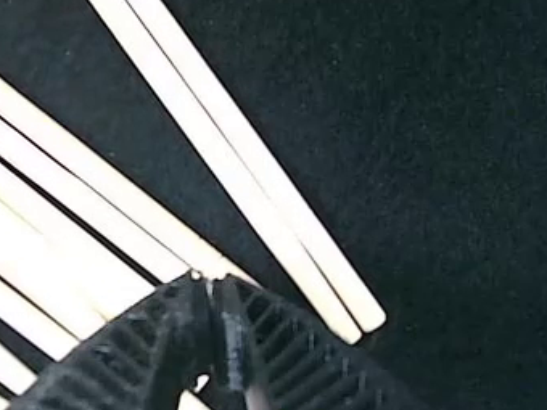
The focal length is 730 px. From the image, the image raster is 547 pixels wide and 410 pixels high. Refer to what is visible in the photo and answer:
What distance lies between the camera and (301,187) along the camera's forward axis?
0.15 m

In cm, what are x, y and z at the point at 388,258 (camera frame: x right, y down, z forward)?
(2.4, 1.1, 15.2)

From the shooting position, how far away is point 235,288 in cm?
13.1

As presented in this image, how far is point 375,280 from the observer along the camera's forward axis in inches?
5.97

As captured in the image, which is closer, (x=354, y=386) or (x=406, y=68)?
(x=354, y=386)

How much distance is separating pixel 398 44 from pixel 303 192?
37 mm

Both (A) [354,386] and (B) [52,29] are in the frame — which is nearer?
(A) [354,386]

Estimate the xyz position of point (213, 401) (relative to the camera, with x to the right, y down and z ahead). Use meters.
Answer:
(-0.012, 0.040, 0.149)

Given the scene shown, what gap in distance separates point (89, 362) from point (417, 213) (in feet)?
0.25

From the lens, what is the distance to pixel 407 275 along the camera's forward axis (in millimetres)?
152

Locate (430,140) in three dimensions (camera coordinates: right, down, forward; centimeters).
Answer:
(3.3, -1.3, 15.3)

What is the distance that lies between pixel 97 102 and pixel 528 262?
9.5cm

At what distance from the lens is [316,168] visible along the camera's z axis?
0.497ft

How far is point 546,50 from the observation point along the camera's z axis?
0.15m

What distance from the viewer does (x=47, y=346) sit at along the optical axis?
0.477ft

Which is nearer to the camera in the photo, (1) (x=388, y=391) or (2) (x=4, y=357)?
(1) (x=388, y=391)

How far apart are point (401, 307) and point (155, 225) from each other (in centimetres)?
5.3

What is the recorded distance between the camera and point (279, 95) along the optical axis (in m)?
0.15

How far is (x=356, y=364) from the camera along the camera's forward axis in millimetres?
107

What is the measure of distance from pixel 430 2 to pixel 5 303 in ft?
0.35

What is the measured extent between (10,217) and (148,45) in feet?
0.15
